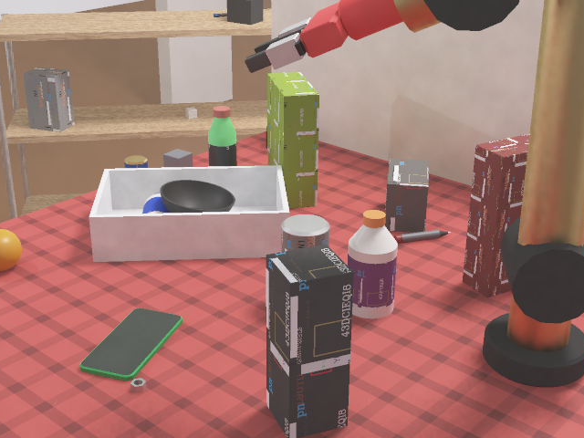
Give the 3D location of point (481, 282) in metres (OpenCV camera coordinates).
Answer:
(0.270, 0.090, 1.264)

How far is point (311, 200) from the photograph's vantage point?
1544 mm

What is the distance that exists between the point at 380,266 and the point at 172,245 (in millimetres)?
349

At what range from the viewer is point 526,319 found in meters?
1.061

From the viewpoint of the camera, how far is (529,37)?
4.838ft

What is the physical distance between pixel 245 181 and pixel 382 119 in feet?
1.177

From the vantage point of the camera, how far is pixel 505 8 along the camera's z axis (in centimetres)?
83.7

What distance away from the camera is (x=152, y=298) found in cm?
125.0

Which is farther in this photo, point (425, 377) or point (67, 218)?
point (67, 218)

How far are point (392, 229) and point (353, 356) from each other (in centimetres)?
38.3

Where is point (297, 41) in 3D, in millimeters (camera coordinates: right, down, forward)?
(5, -186, 928)

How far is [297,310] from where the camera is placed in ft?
2.965

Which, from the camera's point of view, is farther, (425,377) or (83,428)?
(425,377)

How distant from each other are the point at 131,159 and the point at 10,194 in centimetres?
36.5

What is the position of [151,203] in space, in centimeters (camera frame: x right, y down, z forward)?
(-22.6, -2.4, 142.3)

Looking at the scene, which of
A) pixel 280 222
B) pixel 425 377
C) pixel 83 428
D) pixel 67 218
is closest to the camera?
pixel 83 428

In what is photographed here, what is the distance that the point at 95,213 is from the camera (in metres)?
1.335

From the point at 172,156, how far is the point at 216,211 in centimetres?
32.6

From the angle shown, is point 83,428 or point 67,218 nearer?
point 83,428

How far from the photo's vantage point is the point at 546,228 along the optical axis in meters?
1.006

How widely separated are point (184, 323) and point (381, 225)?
295mm

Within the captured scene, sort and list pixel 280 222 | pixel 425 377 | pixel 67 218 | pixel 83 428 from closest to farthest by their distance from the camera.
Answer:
pixel 83 428
pixel 425 377
pixel 280 222
pixel 67 218

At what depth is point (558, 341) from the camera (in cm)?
106.8
